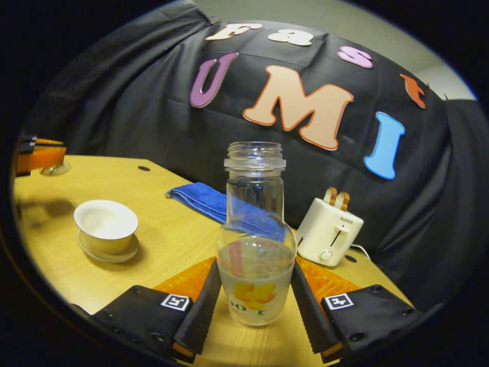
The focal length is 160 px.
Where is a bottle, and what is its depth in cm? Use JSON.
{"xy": [255, 214], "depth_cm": 9.4}
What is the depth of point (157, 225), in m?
0.277
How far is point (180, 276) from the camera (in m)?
0.092
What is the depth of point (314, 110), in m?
0.499
